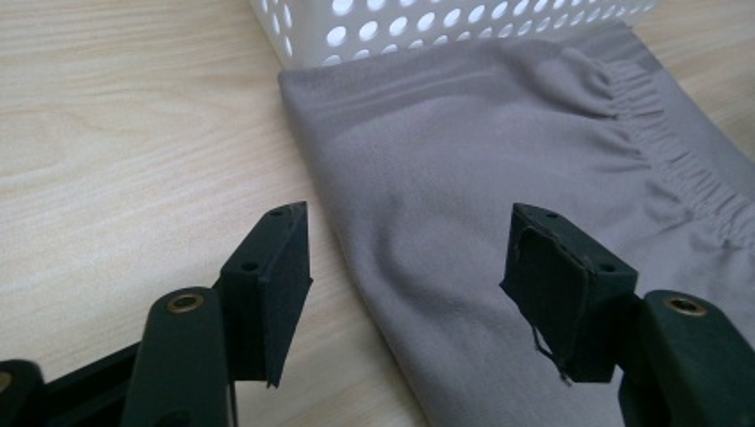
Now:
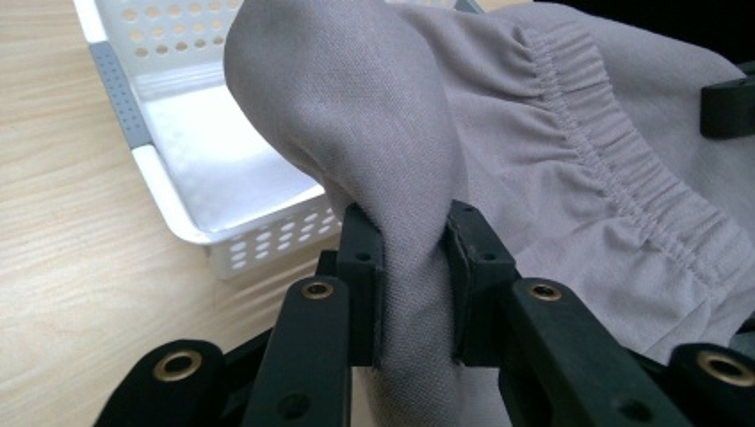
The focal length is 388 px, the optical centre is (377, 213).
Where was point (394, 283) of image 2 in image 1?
moved
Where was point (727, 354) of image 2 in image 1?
on the gripper
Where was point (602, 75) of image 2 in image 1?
moved
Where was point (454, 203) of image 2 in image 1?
moved
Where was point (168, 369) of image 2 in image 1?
on the gripper
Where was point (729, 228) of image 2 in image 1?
out of view
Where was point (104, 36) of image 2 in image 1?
out of view
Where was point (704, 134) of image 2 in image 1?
moved
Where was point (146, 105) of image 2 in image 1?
out of view
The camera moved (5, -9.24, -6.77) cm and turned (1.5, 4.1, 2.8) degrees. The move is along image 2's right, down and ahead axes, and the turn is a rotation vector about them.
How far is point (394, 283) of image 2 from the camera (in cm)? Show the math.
Match in image 1: it moved, so can't triangulate
Depth ≈ 9.1 cm
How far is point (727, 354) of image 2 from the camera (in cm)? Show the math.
Match in image 1: it moves with the camera, so can't triangulate
Depth ≈ 5.9 cm
